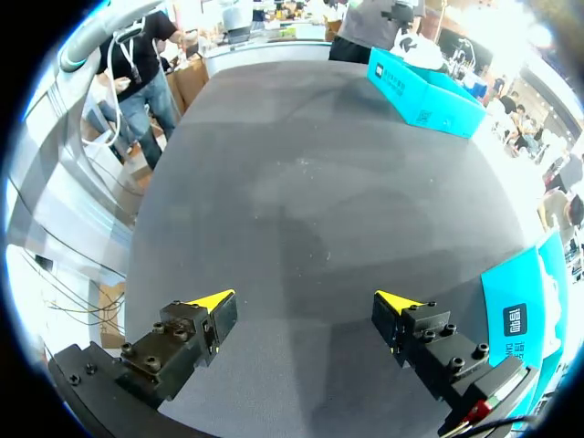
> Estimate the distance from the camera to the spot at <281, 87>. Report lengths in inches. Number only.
19.2
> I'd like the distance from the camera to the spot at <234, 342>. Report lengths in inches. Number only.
7.9
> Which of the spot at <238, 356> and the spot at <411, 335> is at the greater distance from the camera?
spot at <238, 356>
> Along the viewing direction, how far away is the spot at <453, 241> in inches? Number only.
10.6
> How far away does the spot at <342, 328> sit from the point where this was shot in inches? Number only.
8.4
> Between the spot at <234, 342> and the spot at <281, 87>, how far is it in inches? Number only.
25.6
